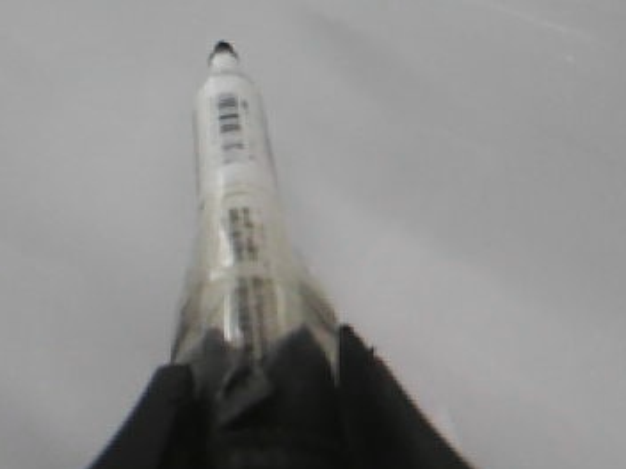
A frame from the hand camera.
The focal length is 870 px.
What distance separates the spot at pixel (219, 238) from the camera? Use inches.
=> I'd say 5.1 inches.
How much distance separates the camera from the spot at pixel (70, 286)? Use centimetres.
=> About 33.7 centimetres.
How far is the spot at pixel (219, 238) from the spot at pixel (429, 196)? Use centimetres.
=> 13.6 centimetres or so.
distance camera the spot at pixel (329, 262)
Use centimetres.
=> About 28.0 centimetres.
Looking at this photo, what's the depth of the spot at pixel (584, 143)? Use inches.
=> It's about 9.1 inches away.
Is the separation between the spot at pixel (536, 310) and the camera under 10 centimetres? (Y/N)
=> N
